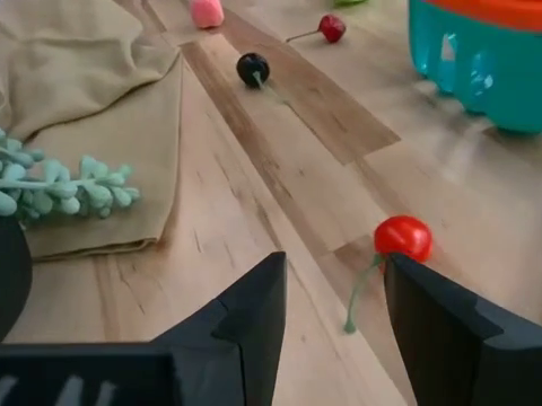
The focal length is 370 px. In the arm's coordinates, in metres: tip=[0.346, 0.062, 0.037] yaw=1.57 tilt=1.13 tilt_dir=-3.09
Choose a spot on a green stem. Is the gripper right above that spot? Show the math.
Green stem: at (350, 327)
Where the gripper would land: (346, 336)
Offset right in the picture ≈ 0.001 m
Offset up in the picture ≈ 0.004 m
Picture right, in the arm's axes = (cos(yaw), sin(yaw)) = (cos(1.57), sin(1.57)) = (0.001, 1.000)
Picture up, in the arm's axes = (-sin(yaw), cos(yaw)) = (-1.000, 0.001)
Move = offset right × picture right + offset up × picture up = 0.001 × (0.001, 1.000) + 0.004 × (-1.000, 0.001) = (-0.004, 0.001) m
Goal = tip + move = (0.346, 0.062) + (-0.004, 0.001) = (0.342, 0.063) m
Length of the move = √((-0.004)² + 0.001²) = 0.004 m
Lined up (within 0.02 m)? 0.004 < 0.02, so yes
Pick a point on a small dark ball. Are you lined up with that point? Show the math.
Small dark ball: at (252, 65)
Where the gripper would land: (346, 336)
Offset right in the picture ≈ -0.054 m
Offset up in the picture ≈ 0.195 m
Picture right, in the arm's axes = (cos(yaw), sin(yaw)) = (cos(1.57), sin(1.57)) = (0.001, 1.000)
Picture up, in the arm's axes = (-sin(yaw), cos(yaw)) = (-1.000, 0.001)
Move = offset right × picture right + offset up × picture up = -0.054 × (0.001, 1.000) + 0.195 × (-1.000, 0.001) = (-0.195, -0.054) m
Goal = tip + move = (0.346, 0.062) + (-0.195, -0.054) = (0.151, 0.008) m
Length of the move = √((-0.195)² + (-0.054)²) = 0.202 m
Lined up (within 0.02 m)? 0.202 ≥ 0.02, so no
